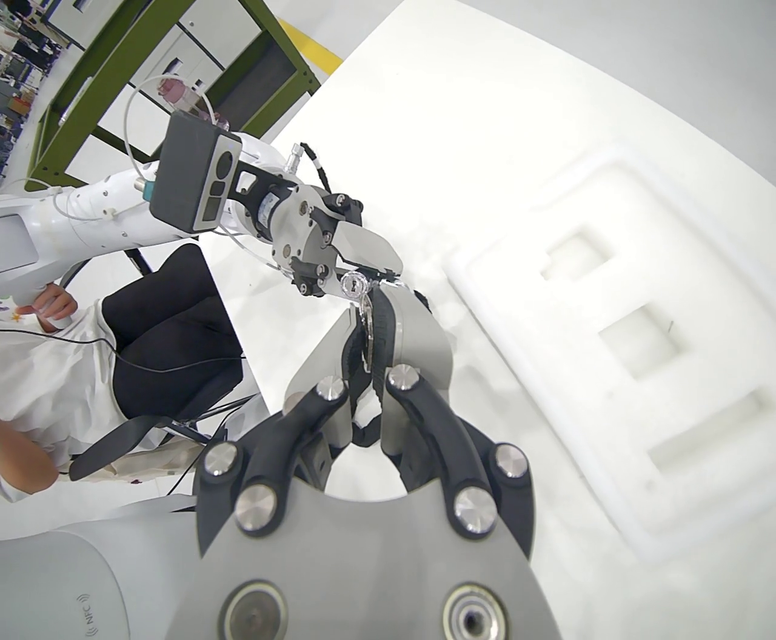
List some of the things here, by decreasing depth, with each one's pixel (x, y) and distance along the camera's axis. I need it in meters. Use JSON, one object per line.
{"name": "green metal workbench", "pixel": [270, 75], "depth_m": 0.924}
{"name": "black chair", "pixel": [122, 440], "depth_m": 0.533}

